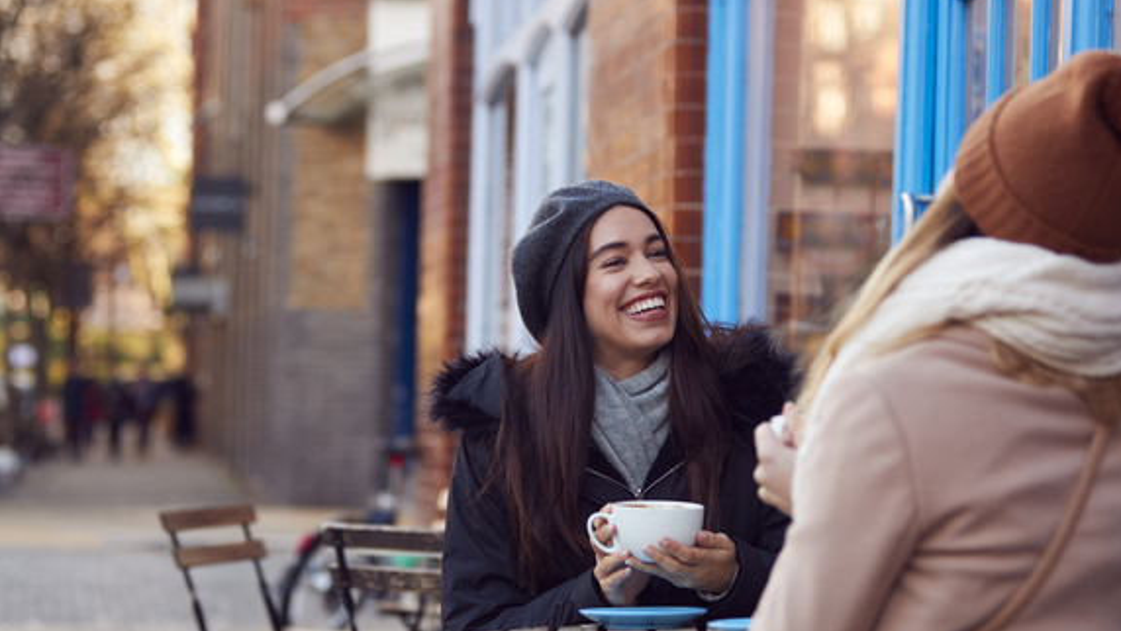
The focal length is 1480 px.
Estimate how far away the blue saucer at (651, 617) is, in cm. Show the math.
Edges: (579, 612), (707, 611)
True span ≈ 22.6 cm
Apparent span = √((707 - 579)² + (612 - 611)²) = 128 px
Depth = focal length · true span / apparent span = 1480 · 22.6 / 128 = 261.3 cm
